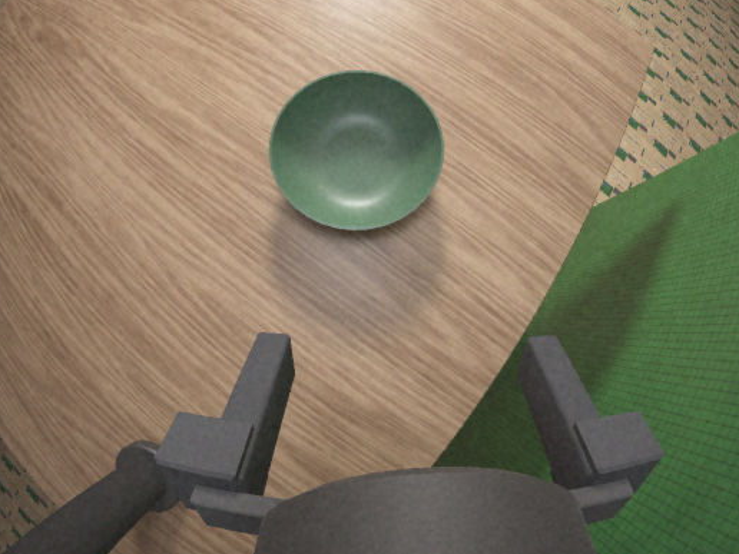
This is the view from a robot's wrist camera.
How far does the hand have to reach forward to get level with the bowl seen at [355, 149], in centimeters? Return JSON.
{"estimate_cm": 33.2}
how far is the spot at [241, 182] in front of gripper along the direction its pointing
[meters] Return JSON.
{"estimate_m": 0.306}
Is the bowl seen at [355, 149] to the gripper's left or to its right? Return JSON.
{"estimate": "left"}
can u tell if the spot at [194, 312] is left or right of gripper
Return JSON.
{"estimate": "left"}
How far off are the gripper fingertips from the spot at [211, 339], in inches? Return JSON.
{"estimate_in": 13.0}
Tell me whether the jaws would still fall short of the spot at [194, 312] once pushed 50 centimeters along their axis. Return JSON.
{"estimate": false}
